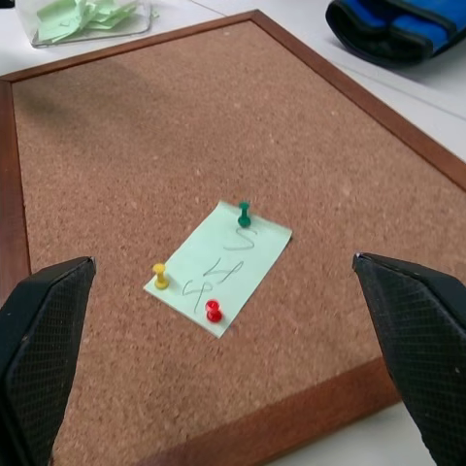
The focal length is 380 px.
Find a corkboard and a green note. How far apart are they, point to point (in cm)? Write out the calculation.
Corkboard: pixel (125, 146), depth ≈ 28.4 cm
Green note: pixel (220, 265), depth ≈ 20.9 cm
Gap across the image ≈ 10.4 cm
Depth gap = 28.4 - 20.9 = 7.5 cm
Straight-line distance = √(gap across the image² + depth gap²) = √(10.4² + 7.5²) = 12.8 cm
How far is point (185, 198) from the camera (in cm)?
24.4
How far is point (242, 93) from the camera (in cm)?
31.5
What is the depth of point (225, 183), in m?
0.25
